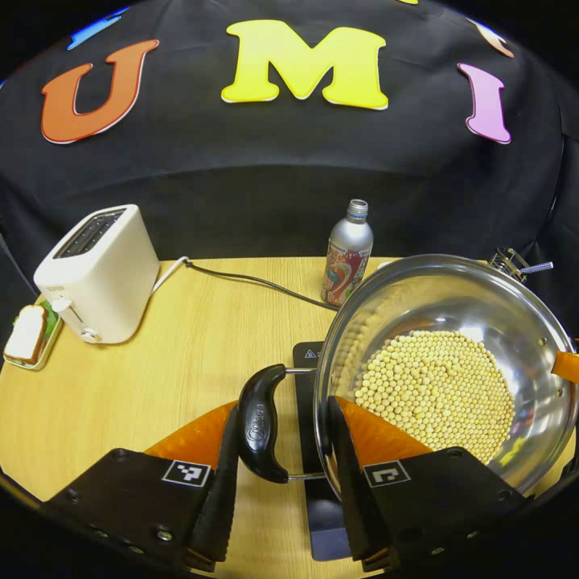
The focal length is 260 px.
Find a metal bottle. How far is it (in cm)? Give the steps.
Location: (348, 254)
Edges: (328, 249), (369, 257)
Size in pixels = sqrt((369 - 328)^2 + (257 - 249)^2) = 42 px
Physical size ≈ 5.7 cm
Depth = focal length * physical size / size in pixels = 260 * 5.7 / 42 = 35.3 cm
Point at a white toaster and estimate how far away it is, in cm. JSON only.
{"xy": [100, 273], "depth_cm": 25.4}
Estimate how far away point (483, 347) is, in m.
0.222
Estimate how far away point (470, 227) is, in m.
0.547
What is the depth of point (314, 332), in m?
0.369
